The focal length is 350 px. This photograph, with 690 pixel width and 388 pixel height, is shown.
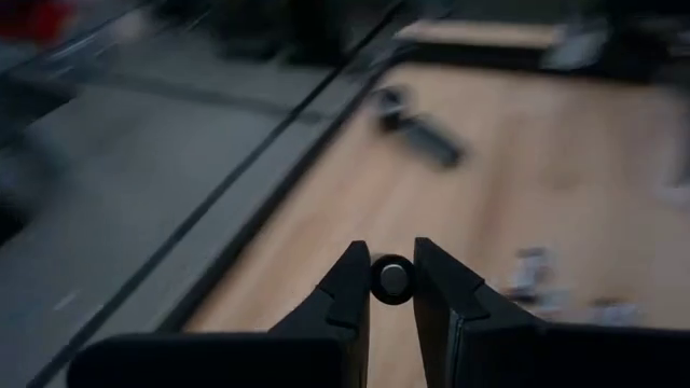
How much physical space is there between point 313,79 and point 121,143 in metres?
1.326

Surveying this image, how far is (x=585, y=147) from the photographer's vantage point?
1.550ft

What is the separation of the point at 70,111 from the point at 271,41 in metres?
1.655

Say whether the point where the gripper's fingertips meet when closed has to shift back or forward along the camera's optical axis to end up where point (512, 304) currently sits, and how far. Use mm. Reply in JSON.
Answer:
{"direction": "back", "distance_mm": 44}

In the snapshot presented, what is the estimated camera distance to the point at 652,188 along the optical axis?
16.16 inches

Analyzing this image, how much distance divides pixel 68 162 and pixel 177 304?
2435 mm

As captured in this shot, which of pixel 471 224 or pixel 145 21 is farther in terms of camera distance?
pixel 145 21

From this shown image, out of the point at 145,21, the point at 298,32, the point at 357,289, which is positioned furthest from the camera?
the point at 145,21

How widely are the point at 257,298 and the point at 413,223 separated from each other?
0.671ft

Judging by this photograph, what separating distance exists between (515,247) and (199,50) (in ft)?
11.186

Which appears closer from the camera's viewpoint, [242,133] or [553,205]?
[553,205]

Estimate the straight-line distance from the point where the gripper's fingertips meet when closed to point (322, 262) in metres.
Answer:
0.313

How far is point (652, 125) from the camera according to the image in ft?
1.571

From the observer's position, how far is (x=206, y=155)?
6.580 feet

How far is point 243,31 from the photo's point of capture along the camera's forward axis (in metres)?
2.654

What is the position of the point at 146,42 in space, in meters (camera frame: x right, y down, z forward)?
(-2.013, -1.545, 3.458)

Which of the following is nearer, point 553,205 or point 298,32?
point 553,205

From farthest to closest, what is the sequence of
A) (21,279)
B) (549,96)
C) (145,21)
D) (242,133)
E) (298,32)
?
1. (145,21)
2. (298,32)
3. (242,133)
4. (21,279)
5. (549,96)

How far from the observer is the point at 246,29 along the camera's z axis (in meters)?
2.626

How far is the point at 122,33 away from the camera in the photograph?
360.2 cm

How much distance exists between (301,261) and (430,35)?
1.910 ft

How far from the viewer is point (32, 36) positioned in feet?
9.675

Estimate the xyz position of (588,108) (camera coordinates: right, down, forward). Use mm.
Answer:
(366, -135, 525)

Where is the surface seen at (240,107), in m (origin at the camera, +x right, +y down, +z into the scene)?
(-0.706, -0.596, 2.312)

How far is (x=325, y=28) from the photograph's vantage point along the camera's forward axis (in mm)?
2295

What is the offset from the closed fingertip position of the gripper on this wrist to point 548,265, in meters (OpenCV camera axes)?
(0.202, 0.053, 0.256)

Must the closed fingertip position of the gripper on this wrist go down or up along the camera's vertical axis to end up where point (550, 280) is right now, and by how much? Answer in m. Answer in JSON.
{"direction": "down", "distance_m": 0.067}
